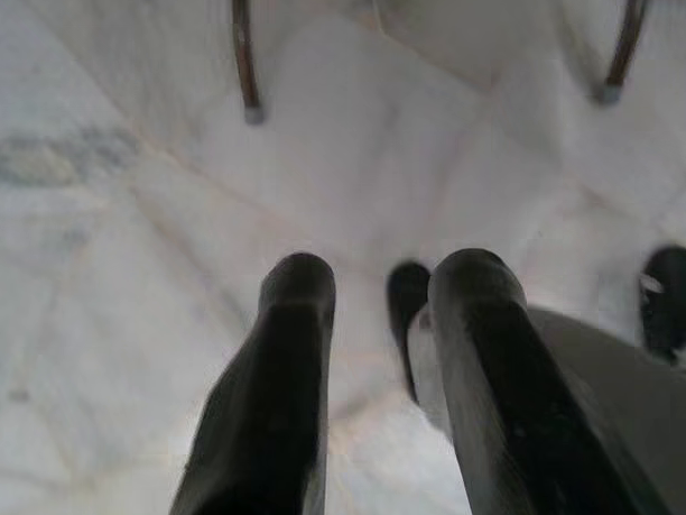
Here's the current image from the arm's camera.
What depth would a depth sensor at the camera report for the floor @ [124, 269]? (in cm)
63.9 cm
Camera distance of the surface at [418, 119]? (in cm)
58.9 cm
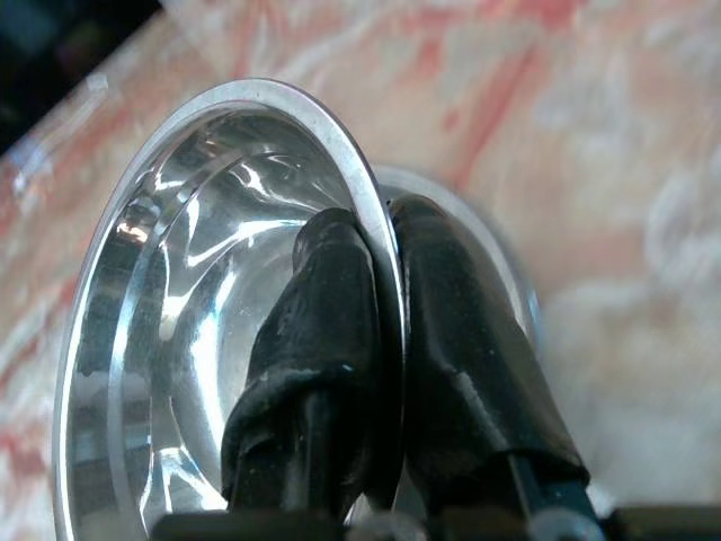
What depth would a depth sensor at the camera report for the surface at [124, 234]? (in cm)
16.5 cm
Camera distance of the bowl @ [203, 282]? (in cm)
17.1 cm
